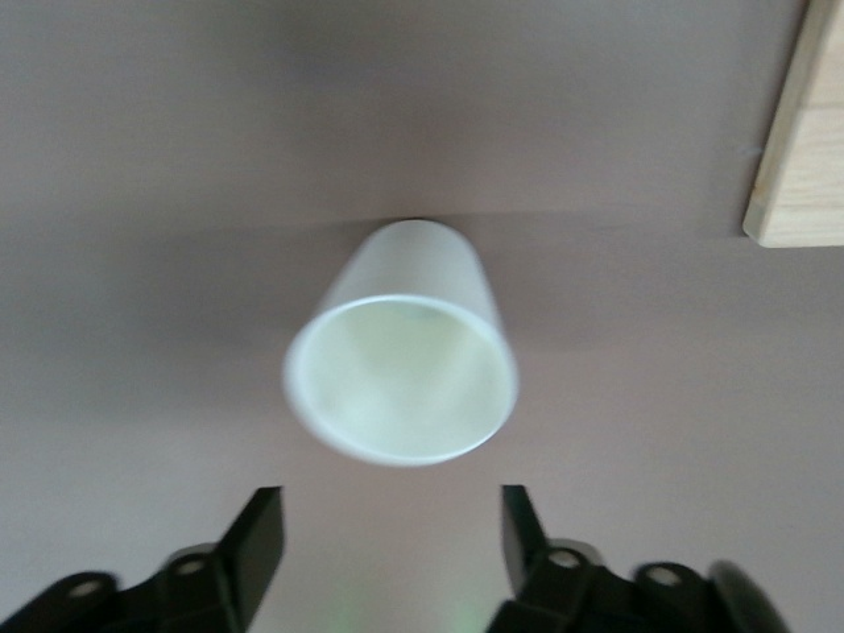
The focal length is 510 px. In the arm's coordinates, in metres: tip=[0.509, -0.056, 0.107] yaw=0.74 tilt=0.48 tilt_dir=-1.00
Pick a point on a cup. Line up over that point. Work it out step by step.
Cup: at (385, 383)
Going straight down, the gripper lands at: (402, 429)
Gap right in the picture ≈ -0.009 m
Gap up in the picture ≈ 0.005 m
Picture right, in the arm's axes = (cos(yaw), sin(yaw)) = (cos(0.74), sin(0.74)) = (0.738, 0.674)
Picture up, in the arm's axes = (-sin(yaw), cos(yaw)) = (-0.674, 0.738)
Move = gap right · picture right + gap up · picture up = -0.009 · (0.738, 0.674) + 0.005 · (-0.674, 0.738) = (-0.010, -0.002) m
Goal = tip + move = (0.509, -0.056) + (-0.010, -0.002) = (0.499, -0.058) m
Distance to move = √((-0.010)² + (-0.002)²) = 0.010 m
Lined up before the move (within 0.02 m)? 0.010 < 0.02, so yes
